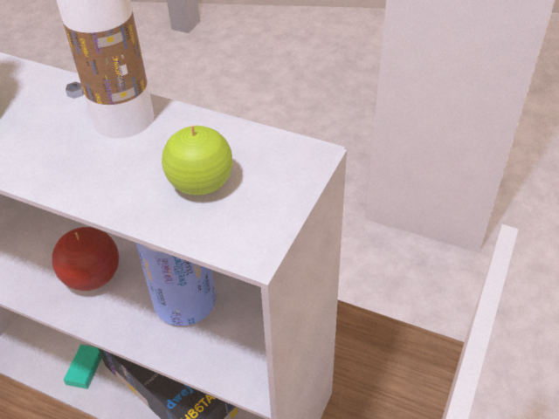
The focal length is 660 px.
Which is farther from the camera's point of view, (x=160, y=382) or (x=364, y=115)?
(x=364, y=115)

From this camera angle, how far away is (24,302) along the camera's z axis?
2.582 feet

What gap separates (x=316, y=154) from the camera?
61.4cm

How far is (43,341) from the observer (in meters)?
1.016

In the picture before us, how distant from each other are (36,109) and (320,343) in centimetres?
40.3

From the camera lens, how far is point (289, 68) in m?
3.031

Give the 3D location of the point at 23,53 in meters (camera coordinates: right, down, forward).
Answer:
(-1.228, -0.747, 3.175)

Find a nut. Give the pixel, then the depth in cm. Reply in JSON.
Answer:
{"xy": [74, 90], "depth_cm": 67.8}

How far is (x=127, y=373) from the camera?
2.973ft

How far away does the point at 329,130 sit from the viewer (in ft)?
8.921

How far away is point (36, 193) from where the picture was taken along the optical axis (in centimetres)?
58.8

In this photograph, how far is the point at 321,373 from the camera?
0.831 meters

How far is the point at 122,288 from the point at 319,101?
2162mm

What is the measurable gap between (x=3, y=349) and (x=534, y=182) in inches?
80.23

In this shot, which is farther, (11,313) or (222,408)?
(11,313)

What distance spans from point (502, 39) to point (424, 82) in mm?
253

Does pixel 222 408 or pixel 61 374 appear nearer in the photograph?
pixel 222 408

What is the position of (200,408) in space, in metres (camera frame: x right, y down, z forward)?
(-0.102, 0.258, 0.857)
